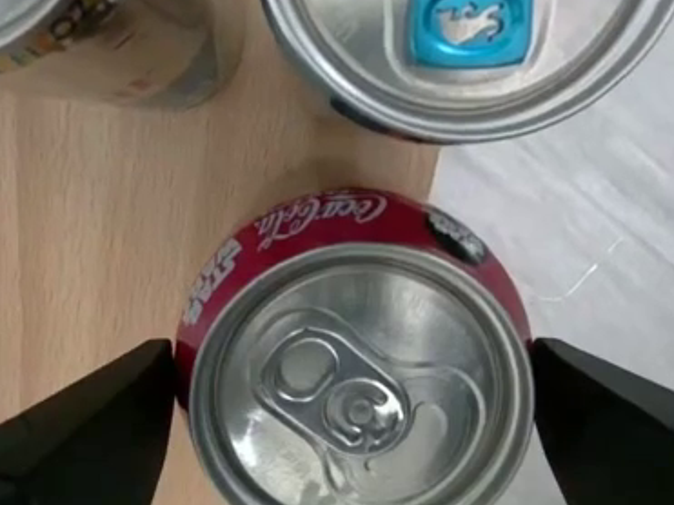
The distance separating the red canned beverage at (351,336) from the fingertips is 1.7cm.
